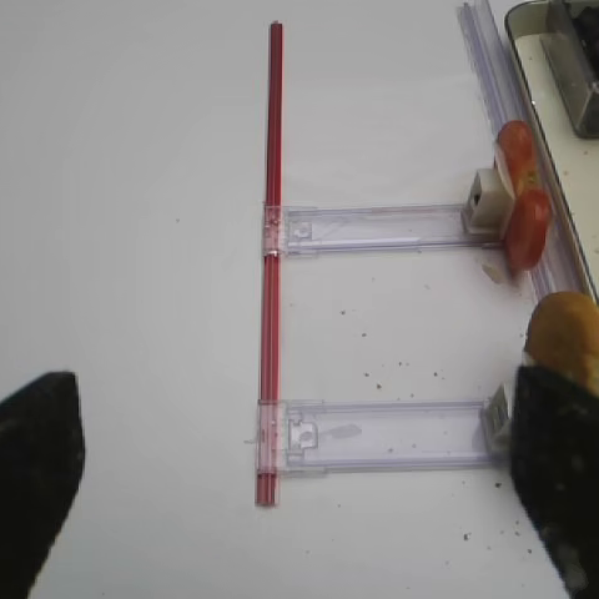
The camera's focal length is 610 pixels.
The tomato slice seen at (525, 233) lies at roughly 0.34 meters from the camera.
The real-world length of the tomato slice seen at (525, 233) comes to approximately 0.05 meters.
